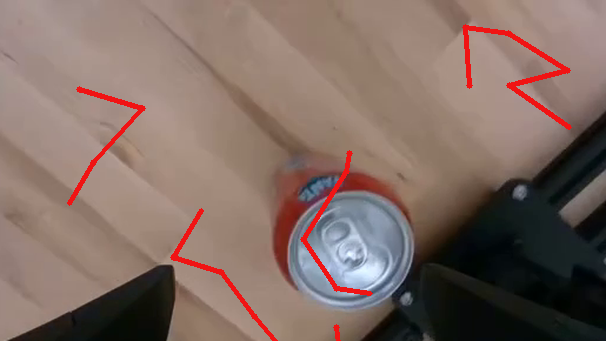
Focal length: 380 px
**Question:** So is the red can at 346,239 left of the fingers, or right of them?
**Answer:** Easy: right.

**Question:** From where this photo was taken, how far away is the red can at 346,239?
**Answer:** I'd estimate 6.2 inches.

